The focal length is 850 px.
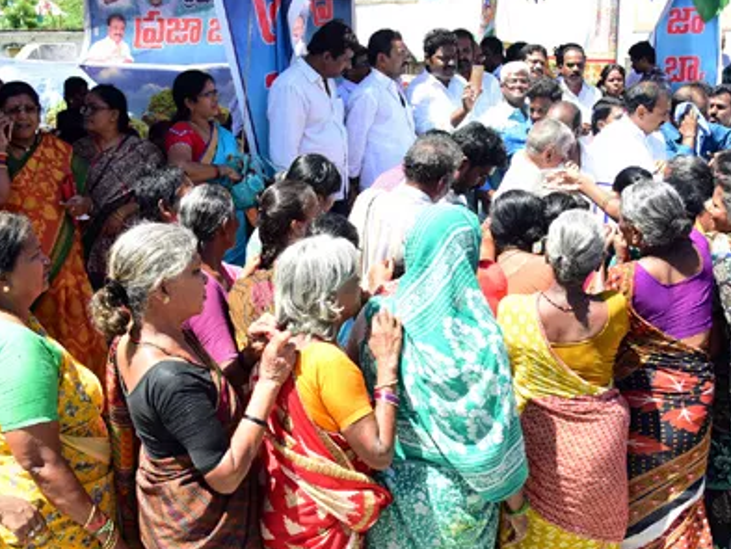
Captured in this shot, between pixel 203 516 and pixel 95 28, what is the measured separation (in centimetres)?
569

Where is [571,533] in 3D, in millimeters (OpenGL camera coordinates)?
(605, -757, -2471)

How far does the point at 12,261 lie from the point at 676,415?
1.94 metres

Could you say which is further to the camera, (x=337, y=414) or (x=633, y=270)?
(x=633, y=270)

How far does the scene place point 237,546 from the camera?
205cm

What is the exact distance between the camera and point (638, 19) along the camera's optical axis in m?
21.2

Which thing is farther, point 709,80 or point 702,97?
point 709,80

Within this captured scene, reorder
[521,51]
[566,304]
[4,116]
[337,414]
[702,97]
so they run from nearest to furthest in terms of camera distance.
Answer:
[337,414]
[566,304]
[4,116]
[702,97]
[521,51]

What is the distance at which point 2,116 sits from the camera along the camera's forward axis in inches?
143

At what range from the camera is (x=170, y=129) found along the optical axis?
4.37 meters

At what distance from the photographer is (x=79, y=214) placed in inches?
151

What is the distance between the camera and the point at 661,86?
16.3 ft

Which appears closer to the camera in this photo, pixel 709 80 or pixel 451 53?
pixel 451 53

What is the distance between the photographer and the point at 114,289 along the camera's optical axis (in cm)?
200

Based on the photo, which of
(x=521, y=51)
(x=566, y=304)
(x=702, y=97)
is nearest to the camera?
(x=566, y=304)

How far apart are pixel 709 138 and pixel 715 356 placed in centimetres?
364

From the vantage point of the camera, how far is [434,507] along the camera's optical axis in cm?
221

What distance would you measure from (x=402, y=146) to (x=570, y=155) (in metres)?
1.19

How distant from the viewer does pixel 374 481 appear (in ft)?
7.17

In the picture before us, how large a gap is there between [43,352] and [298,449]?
634 millimetres

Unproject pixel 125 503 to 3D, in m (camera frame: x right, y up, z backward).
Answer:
(-0.64, -0.61, -2.29)

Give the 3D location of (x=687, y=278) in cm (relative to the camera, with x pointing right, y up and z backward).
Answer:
(99, -1, -258)

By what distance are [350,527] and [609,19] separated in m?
14.6
